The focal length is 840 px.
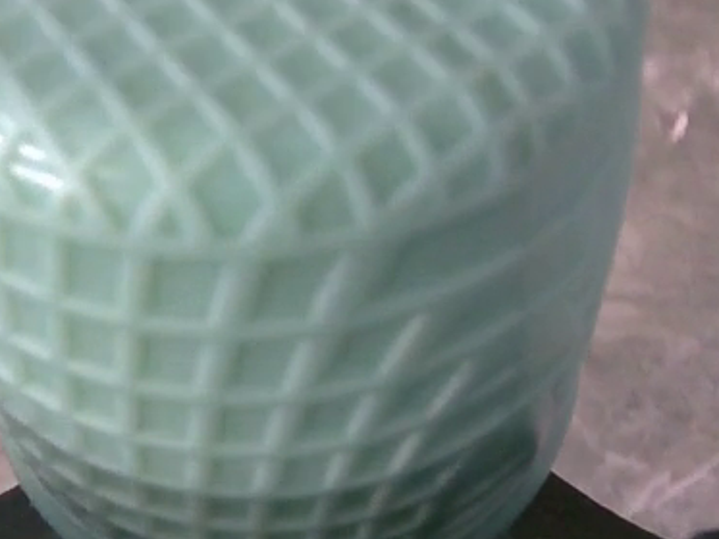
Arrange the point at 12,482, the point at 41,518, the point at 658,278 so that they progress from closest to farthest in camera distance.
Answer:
1. the point at 41,518
2. the point at 658,278
3. the point at 12,482

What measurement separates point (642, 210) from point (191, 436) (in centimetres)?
22.4

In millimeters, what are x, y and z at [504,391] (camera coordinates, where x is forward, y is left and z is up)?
(63, -11, -9)

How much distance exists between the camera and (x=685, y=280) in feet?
0.84

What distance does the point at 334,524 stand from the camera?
6.5cm

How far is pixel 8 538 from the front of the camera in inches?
2.82

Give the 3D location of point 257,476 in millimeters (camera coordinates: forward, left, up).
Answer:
(60, 7, -15)

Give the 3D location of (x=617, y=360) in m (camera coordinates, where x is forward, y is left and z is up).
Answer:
(0.266, -0.082, -0.029)

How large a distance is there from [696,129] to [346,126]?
226 millimetres

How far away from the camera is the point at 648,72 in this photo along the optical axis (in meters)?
0.25

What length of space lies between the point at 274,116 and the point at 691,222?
230 mm

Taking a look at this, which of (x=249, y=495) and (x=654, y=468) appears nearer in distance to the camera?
(x=249, y=495)

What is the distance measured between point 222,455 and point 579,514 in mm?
39

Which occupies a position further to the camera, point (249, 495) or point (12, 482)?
point (12, 482)

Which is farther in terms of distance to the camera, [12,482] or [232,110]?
[12,482]

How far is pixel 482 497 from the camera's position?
2.78 inches

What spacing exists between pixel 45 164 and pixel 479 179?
0.084ft

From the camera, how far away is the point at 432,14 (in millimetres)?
52

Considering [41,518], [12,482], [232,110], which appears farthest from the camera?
[12,482]

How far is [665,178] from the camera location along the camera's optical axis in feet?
0.83

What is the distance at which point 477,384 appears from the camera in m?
0.06

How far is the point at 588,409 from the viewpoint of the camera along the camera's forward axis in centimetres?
27.1
